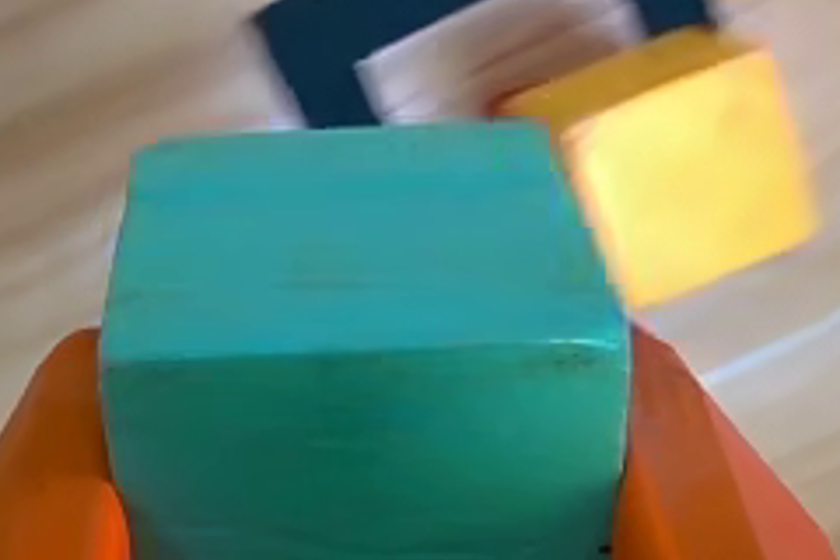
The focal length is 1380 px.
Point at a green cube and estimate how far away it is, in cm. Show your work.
Location: (362, 386)
Opposite edges: (107, 428), (632, 411)
Apparent size = sqrt((632 - 107)**2 + (428 - 411)**2) = 525 px
Real size ~ 4.6 cm
Depth = focal length * real size / apparent size = 1380 * 4.6 / 525 = 12.1 cm
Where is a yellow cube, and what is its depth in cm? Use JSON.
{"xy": [670, 162], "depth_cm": 25.2}
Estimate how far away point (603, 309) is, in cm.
12.0
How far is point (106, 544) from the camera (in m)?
0.116
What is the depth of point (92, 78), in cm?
31.8
